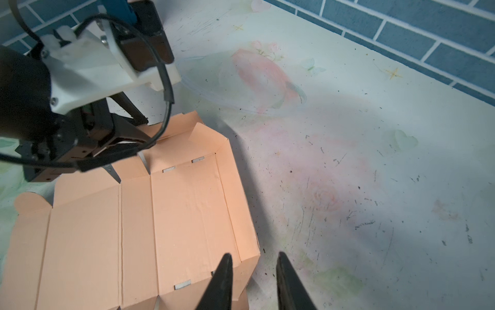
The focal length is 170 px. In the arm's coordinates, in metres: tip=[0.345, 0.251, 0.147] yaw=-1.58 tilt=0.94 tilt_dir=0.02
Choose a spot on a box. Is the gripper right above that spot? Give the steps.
Box: pixel (136, 239)
Where the gripper would land: (255, 258)
Offset right in the picture: about -0.158 m
Offset up in the picture: about 0.019 m
Picture right, in the arm's axes = (cos(yaw), sin(yaw)) = (cos(-1.58), sin(-1.58)) = (-0.009, -1.000)
Picture up, in the arm's axes = (-sin(yaw), cos(yaw)) = (1.000, -0.009)
Move = offset right * picture right + offset up * picture up = -0.158 * (-0.009, -1.000) + 0.019 * (1.000, -0.009) = (0.020, 0.158) m
Target = tip + move = (0.345, 0.251) + (0.020, 0.158) = (0.365, 0.409) m
Distance to move = sqrt(0.020^2 + 0.158^2) = 0.159 m
Lined up (within 0.02 m)? 0.159 >= 0.02, so no
